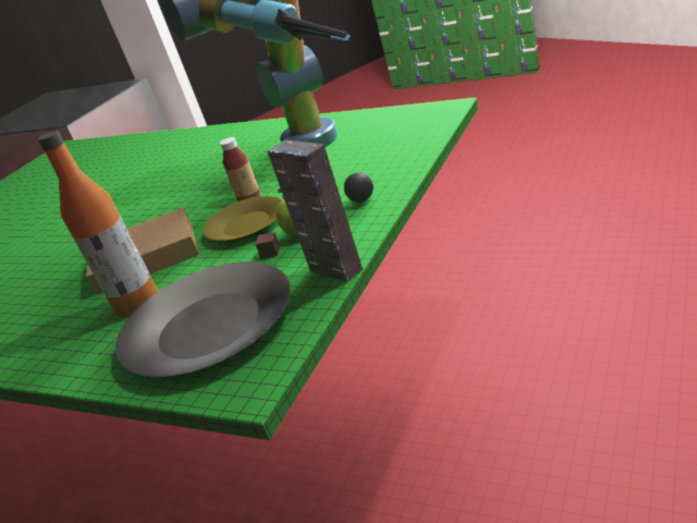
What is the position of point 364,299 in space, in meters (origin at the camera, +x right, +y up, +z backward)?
(0.048, -0.115, -2.113)

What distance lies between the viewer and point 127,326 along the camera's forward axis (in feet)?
3.411

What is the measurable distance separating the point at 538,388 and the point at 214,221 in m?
0.850

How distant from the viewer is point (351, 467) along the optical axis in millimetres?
1559

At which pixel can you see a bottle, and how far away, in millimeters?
(239, 170), 1325 millimeters

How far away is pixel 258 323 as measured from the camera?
0.977 m

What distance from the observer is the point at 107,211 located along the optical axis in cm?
103.5

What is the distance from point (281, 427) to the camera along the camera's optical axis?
1.733 meters

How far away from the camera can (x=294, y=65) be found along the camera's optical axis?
1.414m

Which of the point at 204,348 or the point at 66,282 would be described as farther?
the point at 66,282

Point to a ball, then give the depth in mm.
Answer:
[358,187], 1194 mm

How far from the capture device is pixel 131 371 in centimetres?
93.4

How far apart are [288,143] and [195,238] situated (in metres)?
0.395

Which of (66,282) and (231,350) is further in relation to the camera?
(66,282)

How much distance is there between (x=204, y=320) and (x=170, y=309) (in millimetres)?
78

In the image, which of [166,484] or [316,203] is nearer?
[316,203]

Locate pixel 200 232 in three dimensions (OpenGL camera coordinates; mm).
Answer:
(-278, 54, -1303)

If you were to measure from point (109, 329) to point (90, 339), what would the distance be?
0.031 metres

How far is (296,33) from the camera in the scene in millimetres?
1241

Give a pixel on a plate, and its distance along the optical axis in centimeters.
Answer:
(242,218), 129.7 centimeters
